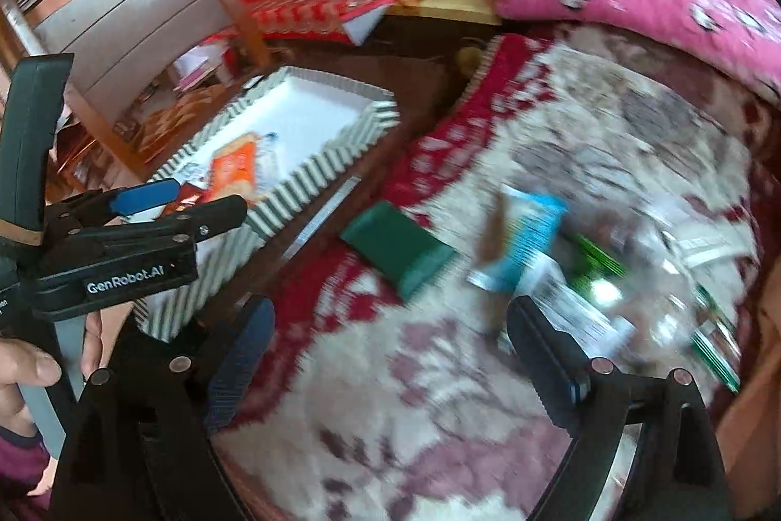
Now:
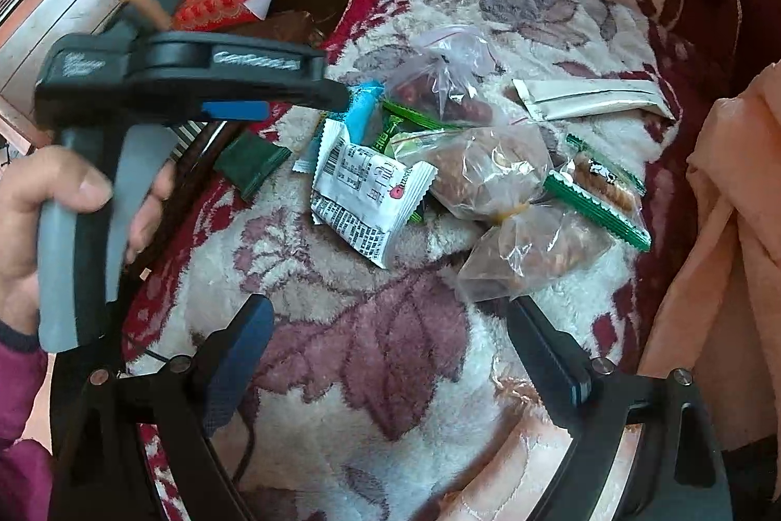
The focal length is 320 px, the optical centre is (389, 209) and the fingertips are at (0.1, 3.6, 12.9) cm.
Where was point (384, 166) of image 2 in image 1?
[599, 322]
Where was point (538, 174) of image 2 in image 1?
[688, 332]
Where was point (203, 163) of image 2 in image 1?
[326, 229]
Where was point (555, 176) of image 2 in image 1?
[697, 334]
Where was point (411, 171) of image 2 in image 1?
[616, 328]
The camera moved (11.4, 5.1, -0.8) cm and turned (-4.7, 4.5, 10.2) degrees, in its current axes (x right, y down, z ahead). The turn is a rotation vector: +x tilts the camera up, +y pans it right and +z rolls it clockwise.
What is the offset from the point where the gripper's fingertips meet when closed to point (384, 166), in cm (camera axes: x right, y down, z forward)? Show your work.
Match in image 1: (599, 322)
Lens distortion: too large to triangulate
Depth ≈ 16.2 cm
Right of the camera = (x - centre x) · depth / focal length = (384 - 389) · 16.2 / 320 = -0.3 cm
Down from the camera = (y - centre y) · depth / focal length = (166 - 209) · 16.2 / 320 = -2.2 cm
From the fingertips = (right, down, depth) - fingertips = (-0.3, -2.2, 16.2) - (0.1, 3.6, 12.9) = (-0.4, -5.8, 3.3) cm
Between the fingers? no
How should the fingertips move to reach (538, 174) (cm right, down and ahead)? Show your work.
Match in image 1: (688, 332)
Lens distortion: too large to triangulate
Depth ≈ 14.6 cm
Right of the camera ≈ 7.4 cm
Down from the camera ≈ -1.7 cm
From the fingertips = (right, down, depth) - fingertips = (7.4, -1.7, 14.6) - (0.1, 3.6, 12.9) = (7.3, -5.3, 1.7) cm
Between the fingers? no
